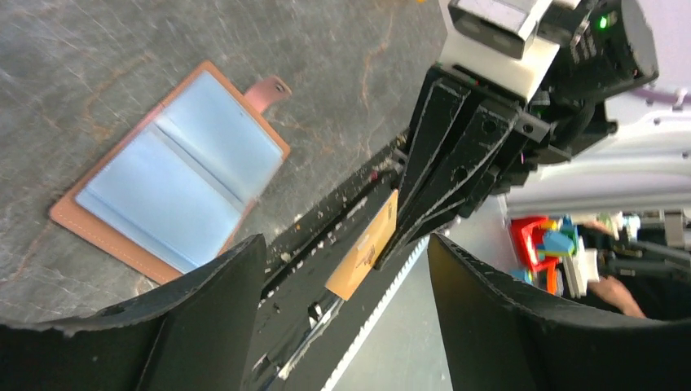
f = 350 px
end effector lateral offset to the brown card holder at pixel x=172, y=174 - left by 123 mm
